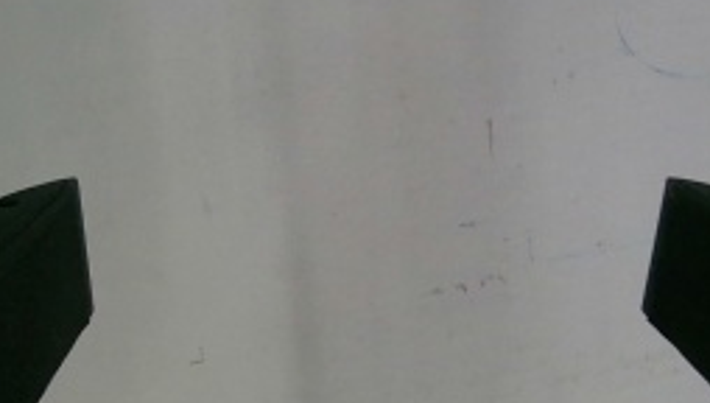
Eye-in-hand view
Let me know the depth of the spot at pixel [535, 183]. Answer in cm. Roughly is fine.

I'd estimate 27 cm.

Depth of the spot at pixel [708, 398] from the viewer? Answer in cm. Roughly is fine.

About 30 cm from the camera.

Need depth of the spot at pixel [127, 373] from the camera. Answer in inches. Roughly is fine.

Approximately 10 in.

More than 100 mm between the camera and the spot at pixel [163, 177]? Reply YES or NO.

YES

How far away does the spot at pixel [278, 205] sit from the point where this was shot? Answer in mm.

It's roughly 254 mm from the lens.

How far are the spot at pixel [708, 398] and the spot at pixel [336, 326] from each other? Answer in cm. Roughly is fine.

Roughly 18 cm.

